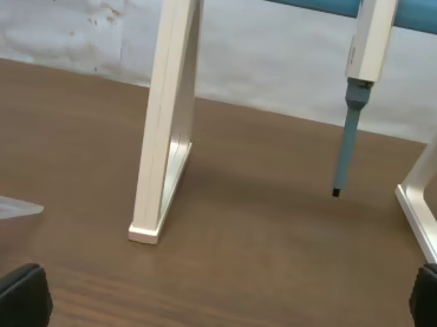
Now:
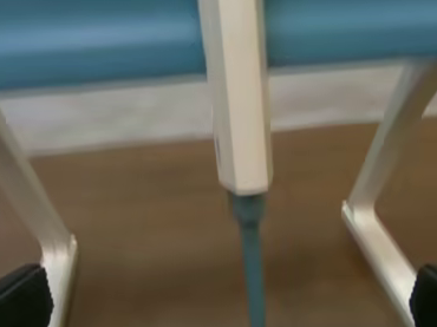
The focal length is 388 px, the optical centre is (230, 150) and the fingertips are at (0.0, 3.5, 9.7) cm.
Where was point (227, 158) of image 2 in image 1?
[359, 57]
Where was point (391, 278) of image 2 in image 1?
[426, 234]
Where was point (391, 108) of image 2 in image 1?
out of view
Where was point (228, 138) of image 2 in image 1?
[364, 43]
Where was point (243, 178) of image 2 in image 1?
[365, 70]
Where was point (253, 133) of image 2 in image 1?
[380, 49]
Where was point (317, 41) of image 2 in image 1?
[430, 12]
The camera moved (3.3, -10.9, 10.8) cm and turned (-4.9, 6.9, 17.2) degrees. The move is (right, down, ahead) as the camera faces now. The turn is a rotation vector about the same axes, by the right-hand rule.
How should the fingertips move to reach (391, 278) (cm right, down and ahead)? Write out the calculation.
Same point in image 1: (426, 234)
Lens distortion: small
With the camera's turn undone = (426, 234) rotated by (4.9, -6.9, -17.2) degrees = (380, 146)
Parallax in y = 146 − 278 = -132 px
Pixels from centre = 146 − 150 = -4 px
Depth = (focal length × move down − pixels from centre × move ahead) / parallax = (388 × (-10.9) − (-4) × 10.8) / (-132) = (-4229.2 − (-43.2)) / (-132) = -4186 / (-132) = 31.7 cm
Right of the camera = (x − centre x) × depth / focal length = (391 − 230) × 31.7 / 388 = 13.2 cm
Down from the camera = (y − centre y) × depth / focal length = (278 − 150) × 31.7 / 388 = 10.5 cm
Offset = (right, down, depth) − fingertips = (13.2, 10.5, 31.7) − (0.0, 3.5, 9.7) = (13.2, 7.0, 22.0) cm
Would closing now pinch that exact spot? no
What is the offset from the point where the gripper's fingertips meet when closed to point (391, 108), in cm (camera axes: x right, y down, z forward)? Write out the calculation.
Same point in image 1: out of view, so can't triangulate
Depth by eye ≈ 26.5 cm
Right of the camera = (x − centre x) × depth / focal length = (391 − 230) × 26.5 / 388 = 11.0 cm
Down from the camera = (y − centre y) × depth / focal length = (108 − 150) × 26.5 / 388 = -2.9 cm
Offset = (right, down, depth) − fingertips = (11.0, -2.9, 26.5) − (0.0, 3.5, 9.7) = (11.0, -6.4, 16.8) cm
Would closing now pinch that exact spot? no
